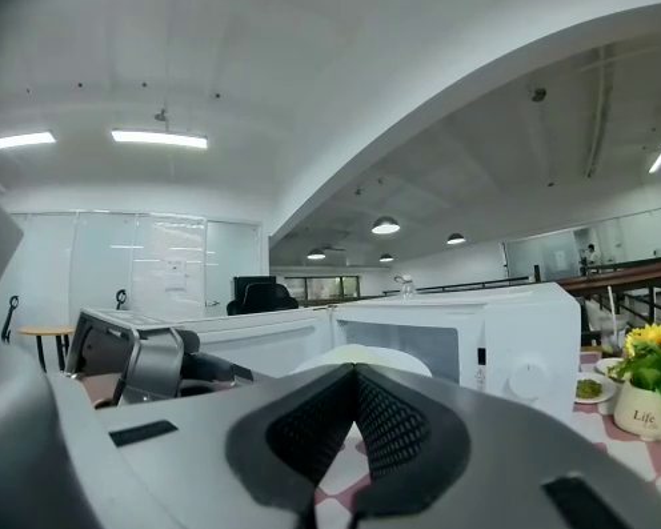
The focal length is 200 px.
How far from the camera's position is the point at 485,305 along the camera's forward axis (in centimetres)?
18.0

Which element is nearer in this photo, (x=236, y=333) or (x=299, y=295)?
(x=236, y=333)

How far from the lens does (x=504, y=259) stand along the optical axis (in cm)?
386.7

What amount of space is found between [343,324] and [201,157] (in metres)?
3.84

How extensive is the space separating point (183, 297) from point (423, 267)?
558.9cm

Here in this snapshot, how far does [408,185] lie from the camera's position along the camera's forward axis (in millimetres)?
3724

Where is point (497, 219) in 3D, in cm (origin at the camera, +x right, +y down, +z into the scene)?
(392.3, -112.4, 377.2)

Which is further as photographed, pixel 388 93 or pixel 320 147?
pixel 320 147

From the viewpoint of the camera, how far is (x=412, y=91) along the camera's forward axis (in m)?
1.05

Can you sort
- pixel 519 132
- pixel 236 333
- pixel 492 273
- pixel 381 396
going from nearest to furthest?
pixel 381 396
pixel 236 333
pixel 519 132
pixel 492 273

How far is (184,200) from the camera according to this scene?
2.95 m

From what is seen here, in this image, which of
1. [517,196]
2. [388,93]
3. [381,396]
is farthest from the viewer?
[517,196]

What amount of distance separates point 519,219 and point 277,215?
511.0 cm

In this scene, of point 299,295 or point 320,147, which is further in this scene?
point 299,295

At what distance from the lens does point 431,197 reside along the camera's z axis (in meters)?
4.09

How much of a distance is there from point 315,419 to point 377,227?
3.44 m

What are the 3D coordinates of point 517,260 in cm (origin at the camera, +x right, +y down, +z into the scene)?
(457.9, -13.4, 373.3)

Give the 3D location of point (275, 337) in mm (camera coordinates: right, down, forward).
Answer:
(-110, 142, 379)

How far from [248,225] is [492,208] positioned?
533.4cm

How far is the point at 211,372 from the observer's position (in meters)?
0.13

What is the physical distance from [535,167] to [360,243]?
4.57 m

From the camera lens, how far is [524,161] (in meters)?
2.39

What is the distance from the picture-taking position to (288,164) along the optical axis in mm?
2953
